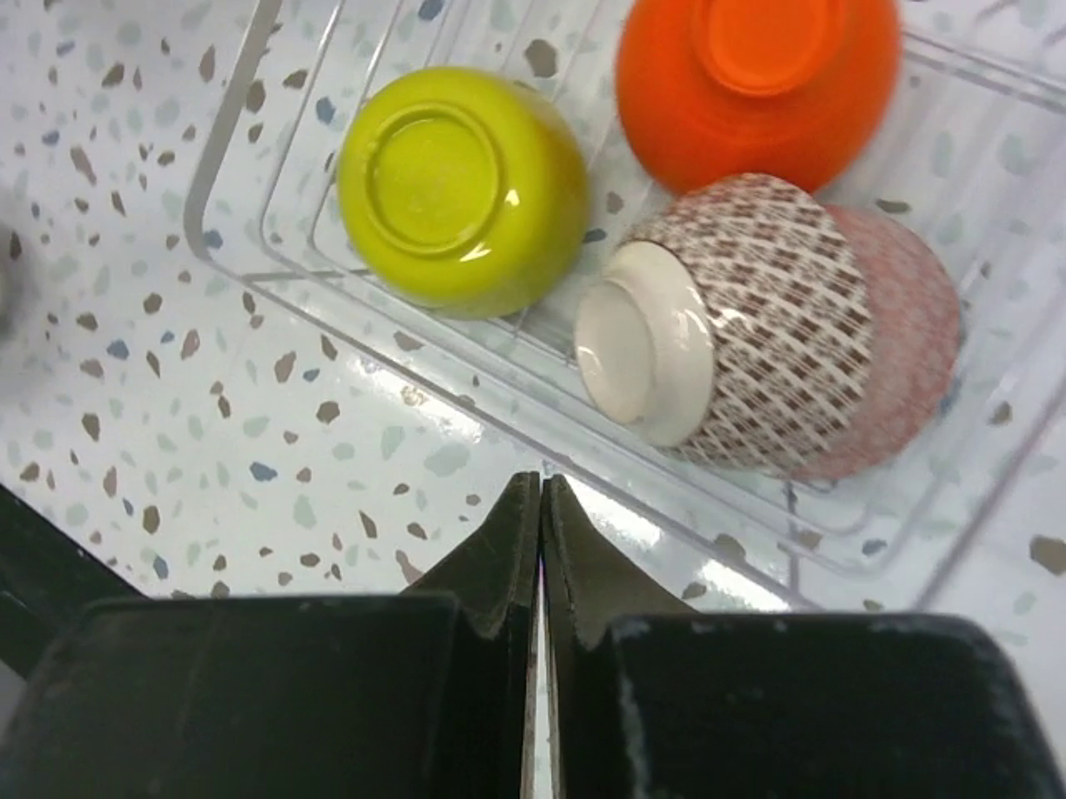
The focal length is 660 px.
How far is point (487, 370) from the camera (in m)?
0.35
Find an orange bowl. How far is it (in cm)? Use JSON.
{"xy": [775, 87], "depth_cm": 22.1}
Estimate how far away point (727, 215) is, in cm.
22.1
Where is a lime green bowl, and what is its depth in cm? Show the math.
Position in the image: (460, 170)
Endpoints: (341, 149), (582, 234)
Span in the image = √((582 − 341)² + (234 − 149)²) = 256 px
True span ≈ 10.7 cm
Depth = focal length × true span / span in the image = 660 × 10.7 / 256 = 27.6 cm
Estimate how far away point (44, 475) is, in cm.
45.3
